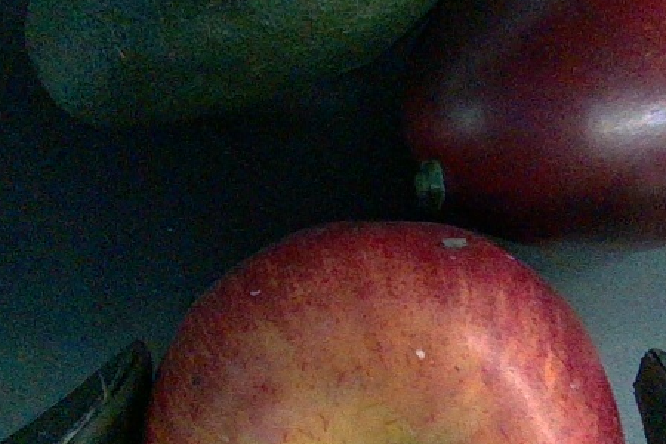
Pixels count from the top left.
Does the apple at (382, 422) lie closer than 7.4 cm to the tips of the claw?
Yes
